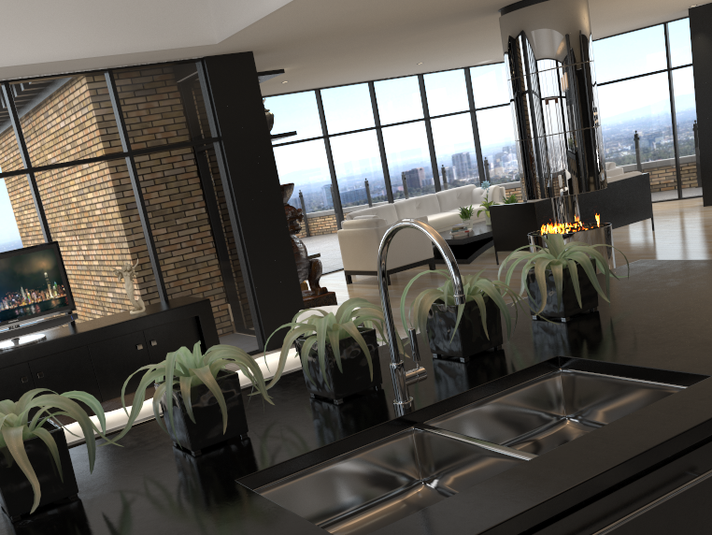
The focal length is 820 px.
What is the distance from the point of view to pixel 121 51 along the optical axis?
263 inches

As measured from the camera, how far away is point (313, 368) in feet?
6.62

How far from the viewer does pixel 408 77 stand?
1383 cm

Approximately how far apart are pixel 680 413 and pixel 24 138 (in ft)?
21.2

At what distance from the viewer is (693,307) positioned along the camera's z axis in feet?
7.38

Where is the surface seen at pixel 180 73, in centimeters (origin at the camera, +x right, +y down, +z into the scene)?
(-156, -171, 762)

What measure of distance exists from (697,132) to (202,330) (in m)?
9.77

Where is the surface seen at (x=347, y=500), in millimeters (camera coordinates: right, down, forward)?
(-18, 491, 1698)

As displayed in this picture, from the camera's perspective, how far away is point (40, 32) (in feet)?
20.9

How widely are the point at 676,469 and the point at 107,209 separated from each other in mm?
6507

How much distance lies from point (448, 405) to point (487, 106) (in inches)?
527

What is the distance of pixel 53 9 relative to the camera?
641cm

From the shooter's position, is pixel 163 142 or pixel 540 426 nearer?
pixel 540 426

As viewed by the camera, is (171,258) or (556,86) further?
(556,86)

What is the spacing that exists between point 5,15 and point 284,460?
5636mm

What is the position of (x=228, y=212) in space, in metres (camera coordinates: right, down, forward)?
(-1.20, -0.50, 7.86)

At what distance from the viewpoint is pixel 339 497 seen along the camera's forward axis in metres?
1.69

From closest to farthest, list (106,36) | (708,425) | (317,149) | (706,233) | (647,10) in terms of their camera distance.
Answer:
(708,425) < (106,36) < (706,233) < (647,10) < (317,149)

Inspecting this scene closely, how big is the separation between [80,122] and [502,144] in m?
9.22

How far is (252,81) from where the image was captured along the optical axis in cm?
788

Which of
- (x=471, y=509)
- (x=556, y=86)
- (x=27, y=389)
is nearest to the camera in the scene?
(x=471, y=509)

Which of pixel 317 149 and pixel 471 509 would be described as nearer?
pixel 471 509

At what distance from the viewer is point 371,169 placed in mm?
13458
